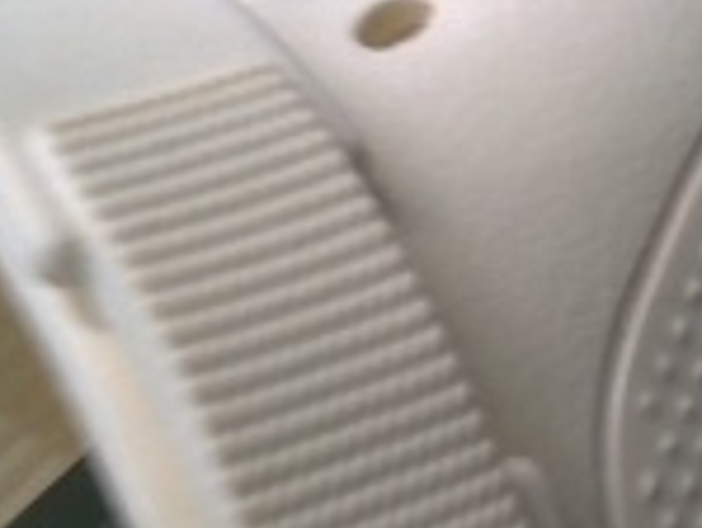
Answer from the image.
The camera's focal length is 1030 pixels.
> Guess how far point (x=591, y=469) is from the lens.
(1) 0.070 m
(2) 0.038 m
1
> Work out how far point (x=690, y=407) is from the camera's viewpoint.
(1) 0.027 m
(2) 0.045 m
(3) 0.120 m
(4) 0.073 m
4
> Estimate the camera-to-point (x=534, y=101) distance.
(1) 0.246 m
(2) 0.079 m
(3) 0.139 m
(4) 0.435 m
2
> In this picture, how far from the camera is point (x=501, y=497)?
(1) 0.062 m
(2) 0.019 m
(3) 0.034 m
1
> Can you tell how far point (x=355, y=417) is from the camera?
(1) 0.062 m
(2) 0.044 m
1
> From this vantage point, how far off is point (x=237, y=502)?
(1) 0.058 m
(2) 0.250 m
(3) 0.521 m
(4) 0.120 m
1
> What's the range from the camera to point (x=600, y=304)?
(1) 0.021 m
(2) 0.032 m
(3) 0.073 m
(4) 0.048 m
3
